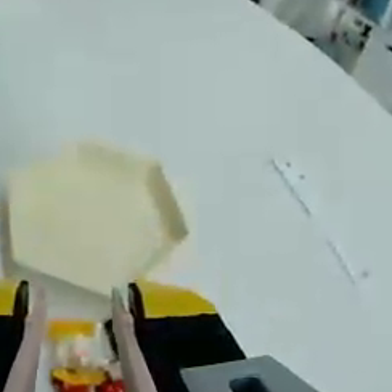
How far from the camera would you say the point at (296, 20) is in centimetres? Answer: Roughly 279.3 cm.
Of the point at (198, 178) and the point at (126, 265), which has the smaller depth? Answer: The point at (126, 265).
Could you tell me how far apart the point at (267, 55) and the point at (198, 178) really are in centimetres? Answer: Roughly 56.2 cm.
From this vantage point, how far off is the point at (267, 55) in centimetres? Answer: Roughly 89.0 cm.
How far is the point at (307, 26) from me, looking through this camera in centimetres? Answer: Roughly 289.0 cm.
need distance the point at (296, 20) to the point at (307, 26)
(in centimetres) Answer: Roughly 17.3 cm.
